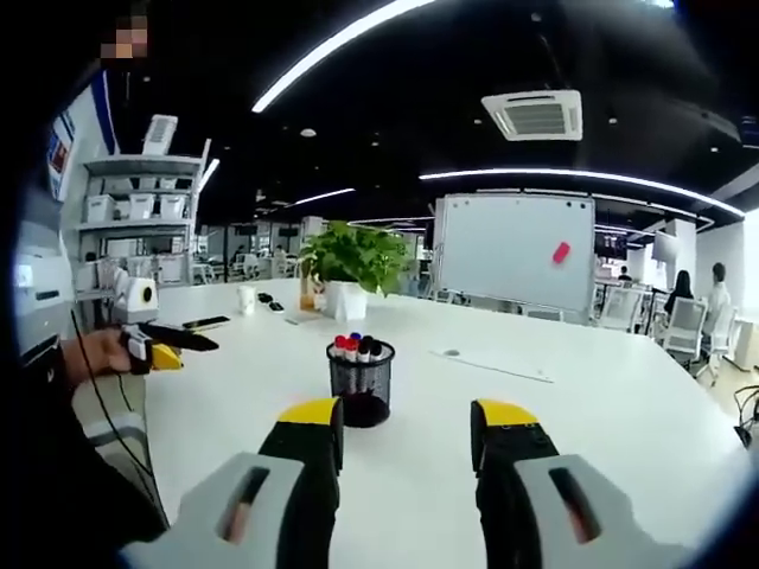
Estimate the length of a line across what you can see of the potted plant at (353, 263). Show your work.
True size ~ 28.5 cm
Edges: (325, 288), (388, 232)
Size in pixels = sqrt((388 - 325)**2 + (288 - 232)**2) = 84 px
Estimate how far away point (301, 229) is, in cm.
526.1
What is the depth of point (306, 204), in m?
5.194
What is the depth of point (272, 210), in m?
5.078
